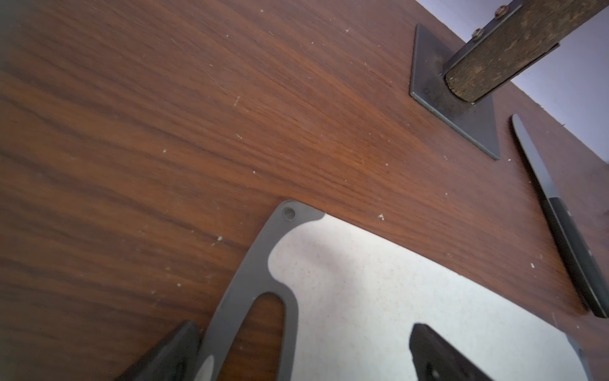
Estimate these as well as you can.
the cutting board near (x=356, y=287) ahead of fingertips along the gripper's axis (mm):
30
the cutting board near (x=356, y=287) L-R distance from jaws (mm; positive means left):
-31
